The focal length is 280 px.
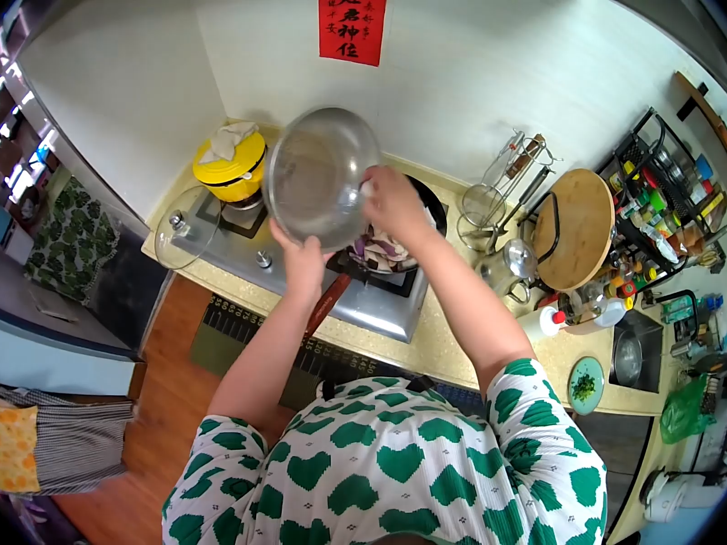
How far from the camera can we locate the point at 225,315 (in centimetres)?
147.3

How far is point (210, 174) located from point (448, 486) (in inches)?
29.51

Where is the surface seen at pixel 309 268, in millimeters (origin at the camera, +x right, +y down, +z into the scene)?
(-79, -5, 405)

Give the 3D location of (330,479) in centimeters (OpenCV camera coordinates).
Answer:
(-2.9, 18.8, 20.3)

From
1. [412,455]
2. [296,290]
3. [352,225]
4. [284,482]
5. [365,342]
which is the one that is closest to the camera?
[284,482]

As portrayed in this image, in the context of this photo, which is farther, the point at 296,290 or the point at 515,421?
the point at 296,290

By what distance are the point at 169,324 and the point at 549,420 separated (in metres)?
1.852

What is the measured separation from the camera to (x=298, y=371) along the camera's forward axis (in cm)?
146.2

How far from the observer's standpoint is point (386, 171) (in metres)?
0.418

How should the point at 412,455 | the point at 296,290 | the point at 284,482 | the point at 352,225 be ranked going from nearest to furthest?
1. the point at 284,482
2. the point at 412,455
3. the point at 296,290
4. the point at 352,225

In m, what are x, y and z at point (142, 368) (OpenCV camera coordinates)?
(-1.321, 0.598, 1.228)

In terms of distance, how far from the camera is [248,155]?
0.633 metres

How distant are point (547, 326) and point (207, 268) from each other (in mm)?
924

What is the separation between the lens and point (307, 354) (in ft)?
4.809

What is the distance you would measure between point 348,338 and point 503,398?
45.2cm

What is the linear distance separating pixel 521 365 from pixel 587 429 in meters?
1.920

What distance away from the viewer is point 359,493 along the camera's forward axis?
0.627 feet

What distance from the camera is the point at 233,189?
0.639m

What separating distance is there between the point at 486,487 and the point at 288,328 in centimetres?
31.3

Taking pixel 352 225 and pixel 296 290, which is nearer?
pixel 296 290

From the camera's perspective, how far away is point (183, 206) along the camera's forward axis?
2.478 ft

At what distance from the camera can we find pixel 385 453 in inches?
9.37
